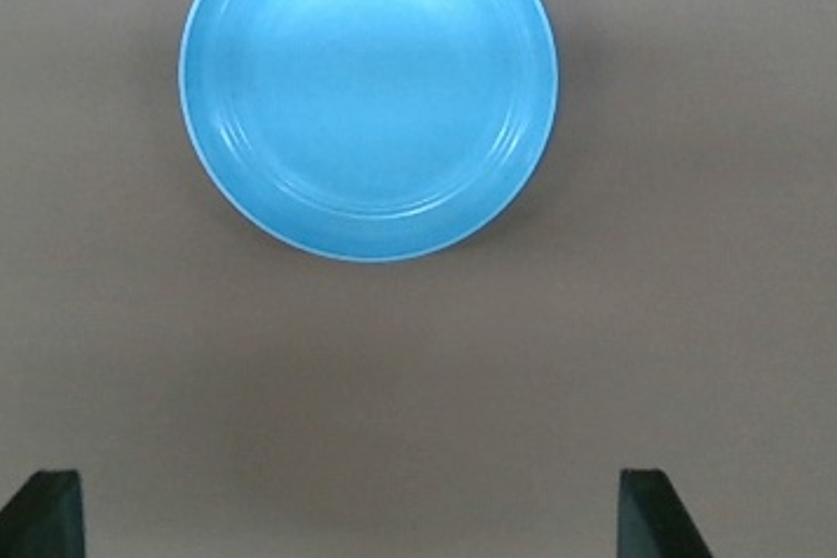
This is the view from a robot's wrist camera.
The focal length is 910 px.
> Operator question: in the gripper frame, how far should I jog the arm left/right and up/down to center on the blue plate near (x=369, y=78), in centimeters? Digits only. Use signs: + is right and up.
(-1.3, 7.0)
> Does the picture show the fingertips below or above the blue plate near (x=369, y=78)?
below
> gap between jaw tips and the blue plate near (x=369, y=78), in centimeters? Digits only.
34.6
